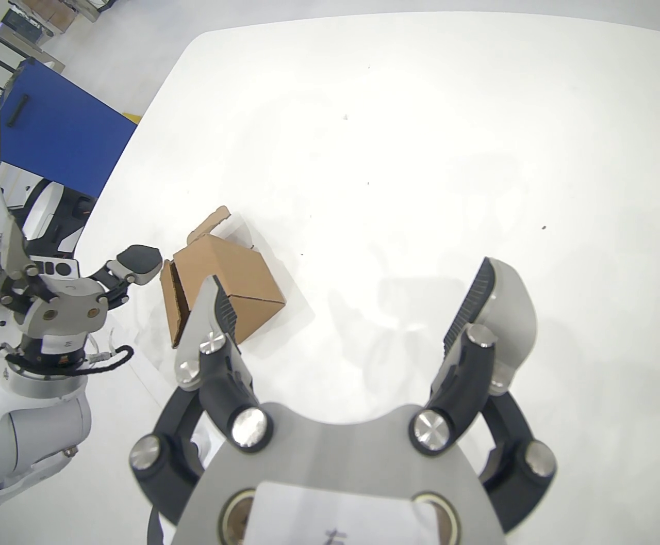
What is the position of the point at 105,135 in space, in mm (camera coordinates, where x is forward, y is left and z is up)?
(1055, 1093, 594)

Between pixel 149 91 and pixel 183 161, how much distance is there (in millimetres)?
2481

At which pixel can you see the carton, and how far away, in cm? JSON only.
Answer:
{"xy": [227, 273], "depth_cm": 23.5}

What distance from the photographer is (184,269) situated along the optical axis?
25.1 cm

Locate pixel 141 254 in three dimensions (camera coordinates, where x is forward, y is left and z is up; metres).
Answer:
(0.289, 0.242, 0.011)

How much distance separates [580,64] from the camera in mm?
230

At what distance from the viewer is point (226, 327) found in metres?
0.101

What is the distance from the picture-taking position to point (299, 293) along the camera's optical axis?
280 mm

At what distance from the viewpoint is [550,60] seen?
242 millimetres

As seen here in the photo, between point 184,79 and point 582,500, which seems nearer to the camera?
point 582,500

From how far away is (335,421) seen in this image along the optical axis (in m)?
0.234

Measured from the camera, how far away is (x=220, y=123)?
1.341 feet

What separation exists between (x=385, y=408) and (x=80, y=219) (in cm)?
268.4

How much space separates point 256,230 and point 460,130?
261 mm

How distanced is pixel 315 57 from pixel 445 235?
340mm

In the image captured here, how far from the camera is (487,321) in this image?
0.259 feet

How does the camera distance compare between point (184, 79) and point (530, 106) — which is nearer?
point (530, 106)

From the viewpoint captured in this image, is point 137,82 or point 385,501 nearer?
point 385,501
